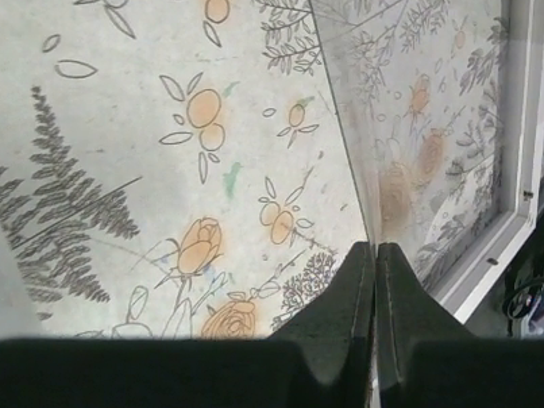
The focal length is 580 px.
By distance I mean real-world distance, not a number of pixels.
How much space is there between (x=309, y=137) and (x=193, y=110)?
0.06 m

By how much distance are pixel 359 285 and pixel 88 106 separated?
8.5cm

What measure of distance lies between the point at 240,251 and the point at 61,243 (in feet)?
0.21

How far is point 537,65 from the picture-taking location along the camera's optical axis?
12.98 inches

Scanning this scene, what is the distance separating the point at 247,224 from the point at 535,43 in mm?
227

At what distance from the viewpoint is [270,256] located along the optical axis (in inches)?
8.66

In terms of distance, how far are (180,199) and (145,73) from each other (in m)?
0.04

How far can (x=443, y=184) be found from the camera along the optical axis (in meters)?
0.32

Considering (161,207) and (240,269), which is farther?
(240,269)

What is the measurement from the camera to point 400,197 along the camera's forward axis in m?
0.28

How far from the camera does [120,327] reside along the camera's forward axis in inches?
7.02

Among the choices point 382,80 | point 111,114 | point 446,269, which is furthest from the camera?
point 446,269

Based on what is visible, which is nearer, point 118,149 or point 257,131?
point 118,149

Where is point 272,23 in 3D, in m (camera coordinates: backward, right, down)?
(-0.190, 0.000, -0.059)

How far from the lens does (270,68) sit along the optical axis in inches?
7.67

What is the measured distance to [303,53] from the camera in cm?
20.5

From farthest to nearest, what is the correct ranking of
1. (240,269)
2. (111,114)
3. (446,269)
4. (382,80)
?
(446,269), (382,80), (240,269), (111,114)

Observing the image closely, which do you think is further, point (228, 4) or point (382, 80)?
point (382, 80)

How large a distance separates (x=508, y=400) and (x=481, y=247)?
345 mm

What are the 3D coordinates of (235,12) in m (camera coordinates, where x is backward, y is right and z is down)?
(-0.178, -0.010, -0.058)

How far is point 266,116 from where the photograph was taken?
19.9 cm

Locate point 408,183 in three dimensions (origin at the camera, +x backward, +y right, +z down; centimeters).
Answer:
(-28.7, 6.9, -1.1)

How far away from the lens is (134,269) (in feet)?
0.58
